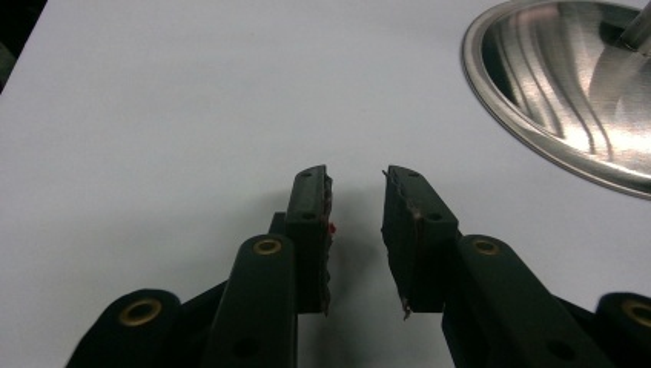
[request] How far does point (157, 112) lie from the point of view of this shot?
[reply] roughly 0.147 m
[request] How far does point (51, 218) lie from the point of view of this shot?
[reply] roughly 0.118 m
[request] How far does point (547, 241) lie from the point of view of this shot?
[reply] roughly 0.117 m
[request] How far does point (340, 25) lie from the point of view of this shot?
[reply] roughly 0.186 m
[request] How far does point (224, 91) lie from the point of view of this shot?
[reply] roughly 0.155 m
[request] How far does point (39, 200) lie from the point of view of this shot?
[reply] roughly 0.121 m
